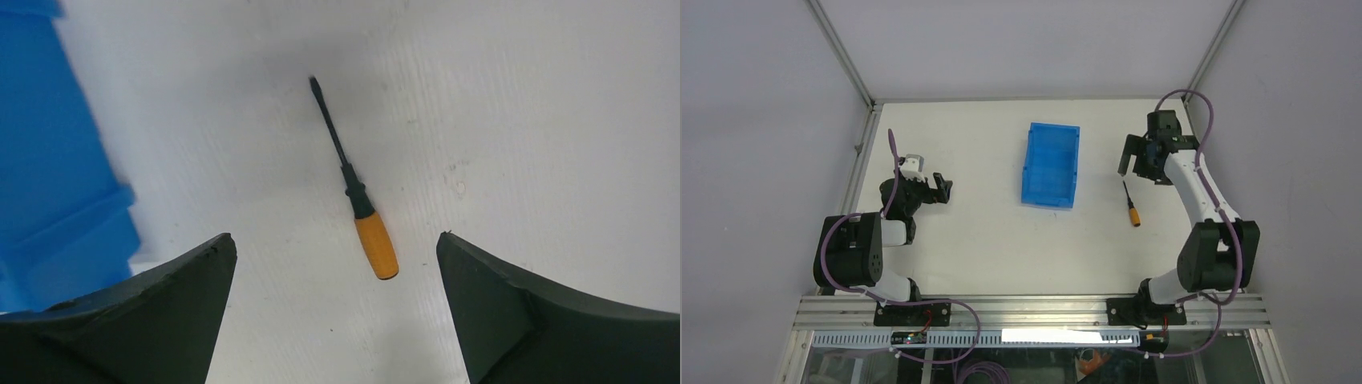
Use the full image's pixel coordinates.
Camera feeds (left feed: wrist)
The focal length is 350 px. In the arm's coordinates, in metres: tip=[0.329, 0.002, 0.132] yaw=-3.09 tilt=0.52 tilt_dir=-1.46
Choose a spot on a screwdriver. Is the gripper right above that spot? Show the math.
Screwdriver: at (357, 200)
Spot straight below the gripper: (344, 164)
Gap right in the picture ≈ 0.010 m
Gap up in the picture ≈ -0.027 m
Picture right, in the arm's axes = (cos(yaw), sin(yaw)) = (cos(-3.09), sin(-3.09)) = (-0.999, -0.052)
Picture up, in the arm's axes = (-sin(yaw), cos(yaw)) = (0.052, -0.999)
Move = gap right × picture right + gap up × picture up = 0.010 × (-0.999, -0.052) + (-0.027) × (0.052, -0.999) = (-0.011, 0.026) m
Goal = tip + move = (0.329, 0.002) + (-0.011, 0.026) = (0.318, 0.028) m
Length of the move = √((-0.011)² + 0.026²) = 0.028 m
Lined up (within 0.02 m)? 0.028 ≥ 0.02, so no
